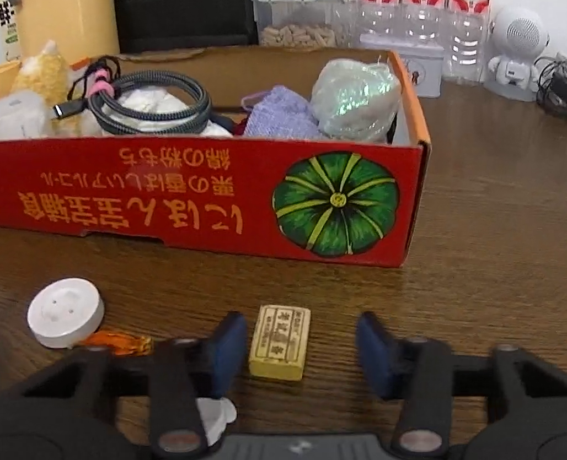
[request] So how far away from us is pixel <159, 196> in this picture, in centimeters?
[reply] 20.7 cm
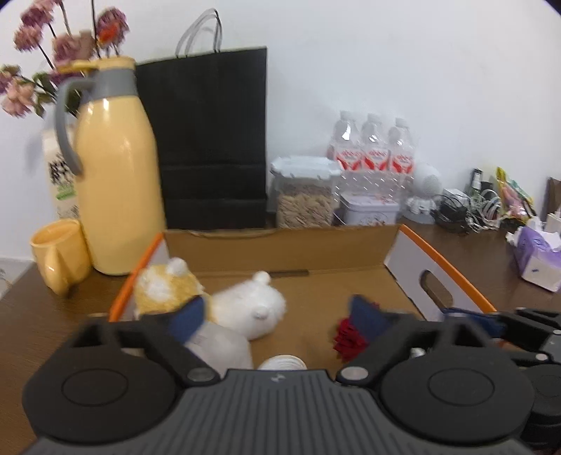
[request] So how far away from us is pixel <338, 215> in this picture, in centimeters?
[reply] 50.0 cm
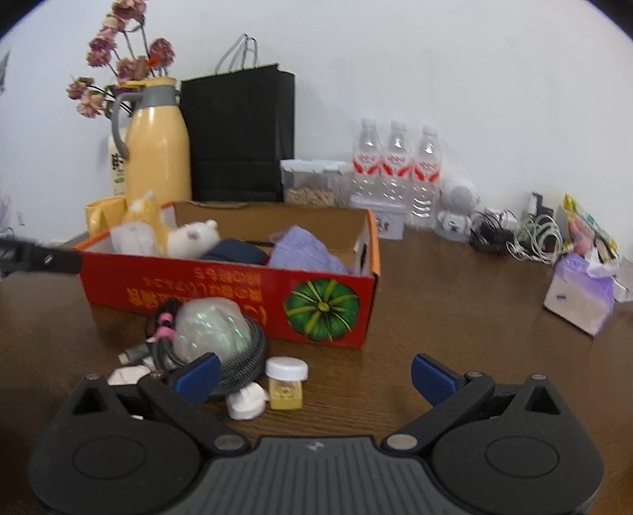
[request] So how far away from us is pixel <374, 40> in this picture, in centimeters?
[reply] 46.7 cm
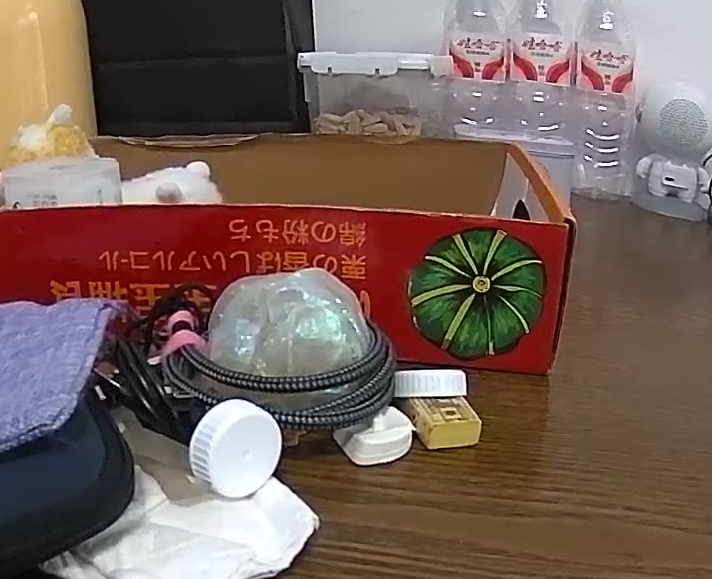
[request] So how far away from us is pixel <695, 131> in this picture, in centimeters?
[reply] 65.7 cm
